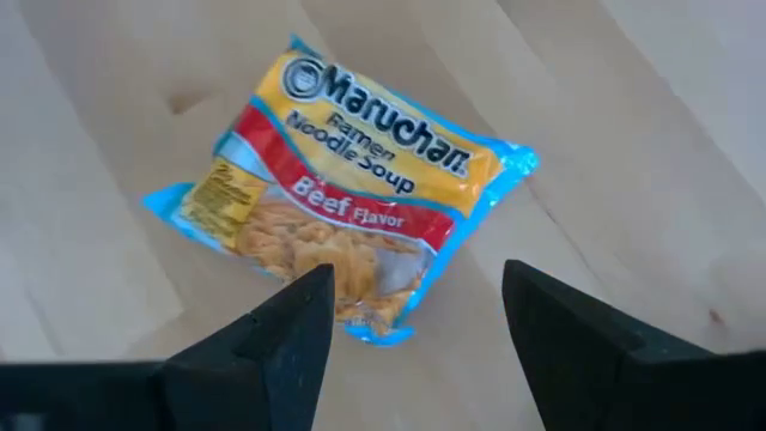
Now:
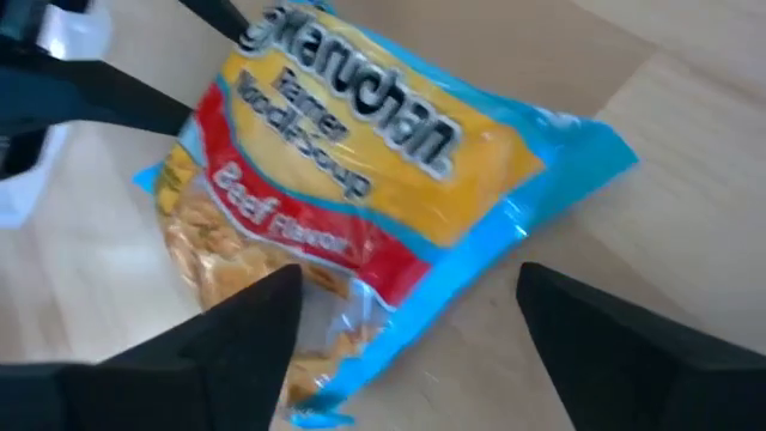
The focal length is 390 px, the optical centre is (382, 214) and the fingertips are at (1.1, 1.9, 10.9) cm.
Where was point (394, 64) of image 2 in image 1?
[420, 116]
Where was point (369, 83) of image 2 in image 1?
[405, 126]
